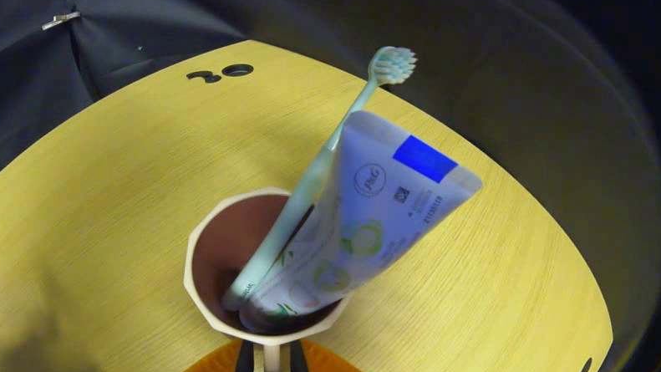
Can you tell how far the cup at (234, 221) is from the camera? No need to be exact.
Looks like 13 centimeters.
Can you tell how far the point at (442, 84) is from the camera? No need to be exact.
Looks like 33 centimeters.
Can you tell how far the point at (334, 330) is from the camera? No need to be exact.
Looks like 18 centimeters.
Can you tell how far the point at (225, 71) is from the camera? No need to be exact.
Looks like 43 centimeters.
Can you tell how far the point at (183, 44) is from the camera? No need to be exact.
Looks like 55 centimeters.
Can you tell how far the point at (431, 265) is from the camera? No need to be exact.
Looks like 23 centimeters.
